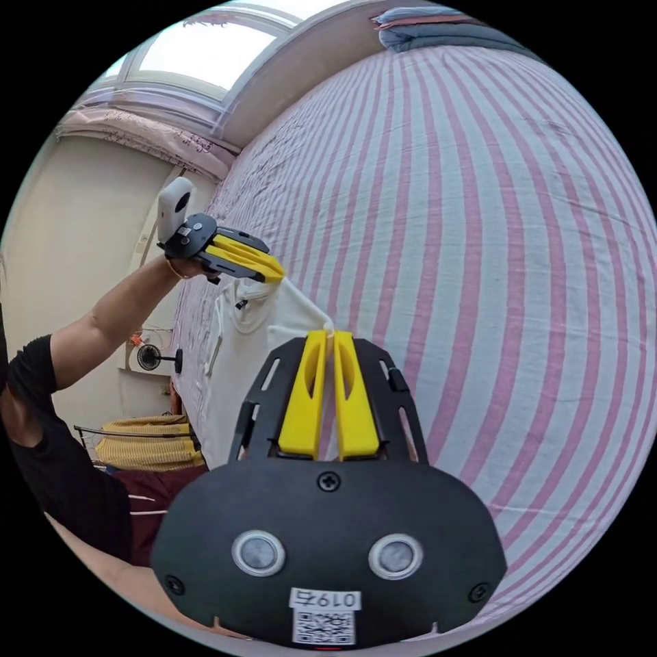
the surface at [196, 332]/the surface at [478, 374] farther from lens ... the surface at [196, 332]
farther from camera (the surface at [362, 311] vs the surface at [458, 422]) ... the surface at [362, 311]
distance to the surface at [378, 288] minus distance to the surface at [454, 380] ... 70 millimeters
camera depth of the surface at [208, 390] ... 664 millimeters
direct distance the surface at [208, 390]–the surface at [458, 422] ... 821 millimeters
point-to-point distance the surface at [196, 332]–the surface at [478, 374] ... 1217 millimeters
